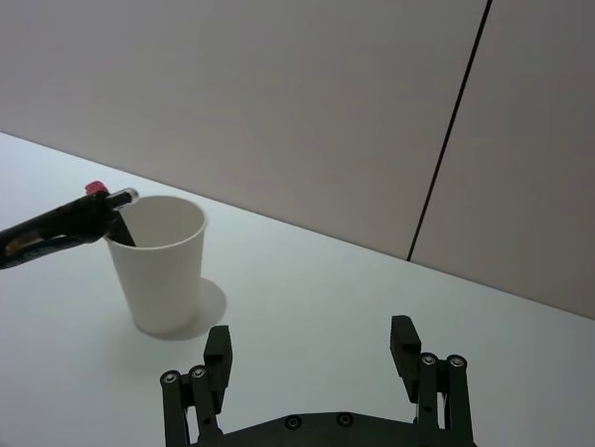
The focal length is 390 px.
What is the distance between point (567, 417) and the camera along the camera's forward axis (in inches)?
14.07

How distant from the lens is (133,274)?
32.4cm

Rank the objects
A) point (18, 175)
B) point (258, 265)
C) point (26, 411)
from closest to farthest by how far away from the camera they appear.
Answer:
1. point (26, 411)
2. point (258, 265)
3. point (18, 175)

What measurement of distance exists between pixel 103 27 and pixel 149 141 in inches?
6.37

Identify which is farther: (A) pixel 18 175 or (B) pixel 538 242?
(A) pixel 18 175

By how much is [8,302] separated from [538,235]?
1.864 feet

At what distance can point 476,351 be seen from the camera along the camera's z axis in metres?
0.409

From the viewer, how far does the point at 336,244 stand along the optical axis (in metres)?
0.534

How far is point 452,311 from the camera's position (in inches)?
17.81

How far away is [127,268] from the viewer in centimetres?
32.1

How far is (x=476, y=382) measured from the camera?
1.242 ft

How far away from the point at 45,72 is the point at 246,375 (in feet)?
1.844

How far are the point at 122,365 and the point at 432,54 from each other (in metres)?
0.420

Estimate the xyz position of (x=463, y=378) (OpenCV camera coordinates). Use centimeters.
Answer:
(6.2, 5.9, 14.6)

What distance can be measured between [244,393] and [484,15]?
408mm

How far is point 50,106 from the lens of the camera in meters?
0.633

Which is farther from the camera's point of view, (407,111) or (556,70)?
(407,111)

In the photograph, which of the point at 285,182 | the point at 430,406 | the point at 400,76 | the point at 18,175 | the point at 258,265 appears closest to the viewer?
the point at 430,406

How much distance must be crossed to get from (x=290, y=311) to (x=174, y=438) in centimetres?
29.9

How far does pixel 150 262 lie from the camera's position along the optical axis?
31.3 centimetres

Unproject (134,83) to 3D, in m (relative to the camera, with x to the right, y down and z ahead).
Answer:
(-0.231, -0.198, 0.552)

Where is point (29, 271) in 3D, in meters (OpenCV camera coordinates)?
(-0.297, 0.053, 0.433)
